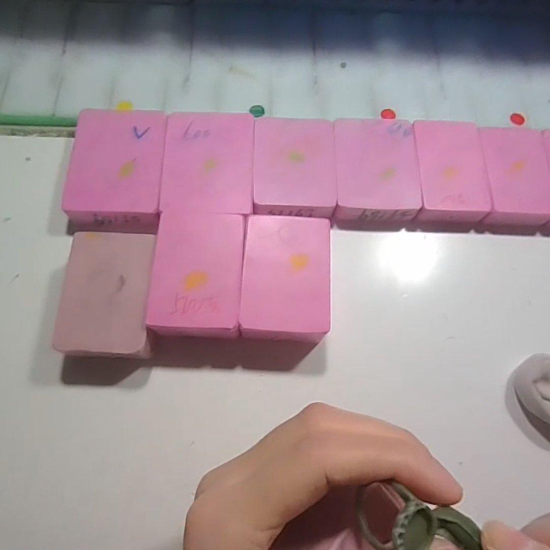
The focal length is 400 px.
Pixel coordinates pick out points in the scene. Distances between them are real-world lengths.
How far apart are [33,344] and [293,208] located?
0.18 metres

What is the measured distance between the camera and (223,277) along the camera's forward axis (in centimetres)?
21.8

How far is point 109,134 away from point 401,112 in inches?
8.07

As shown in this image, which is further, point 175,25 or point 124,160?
point 175,25

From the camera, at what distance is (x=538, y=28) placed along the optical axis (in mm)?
323

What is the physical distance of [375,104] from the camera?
0.961 feet

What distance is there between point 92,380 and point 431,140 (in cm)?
26.4

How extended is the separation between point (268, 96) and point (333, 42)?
0.244ft

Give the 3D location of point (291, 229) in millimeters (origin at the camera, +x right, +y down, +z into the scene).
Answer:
(9, -26, 228)

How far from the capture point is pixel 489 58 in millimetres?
311

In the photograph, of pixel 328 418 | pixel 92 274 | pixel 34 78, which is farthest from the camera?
pixel 34 78

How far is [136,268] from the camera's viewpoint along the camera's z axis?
0.22 meters

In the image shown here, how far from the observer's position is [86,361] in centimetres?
22.9

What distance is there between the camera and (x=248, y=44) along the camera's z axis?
30.8 cm

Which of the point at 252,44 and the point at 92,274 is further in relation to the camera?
the point at 252,44

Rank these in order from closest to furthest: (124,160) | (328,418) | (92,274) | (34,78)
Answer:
(328,418) → (92,274) → (124,160) → (34,78)

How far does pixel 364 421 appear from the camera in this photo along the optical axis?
5.30 inches

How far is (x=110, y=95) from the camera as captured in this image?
28.6 cm

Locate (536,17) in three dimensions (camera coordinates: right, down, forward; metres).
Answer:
(0.217, -0.213, 0.329)

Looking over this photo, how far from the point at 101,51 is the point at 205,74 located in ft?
0.27

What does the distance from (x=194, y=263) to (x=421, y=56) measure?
0.24 m

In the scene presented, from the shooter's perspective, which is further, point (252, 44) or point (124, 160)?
point (252, 44)

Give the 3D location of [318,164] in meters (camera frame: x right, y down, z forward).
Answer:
(0.029, -0.073, 0.262)
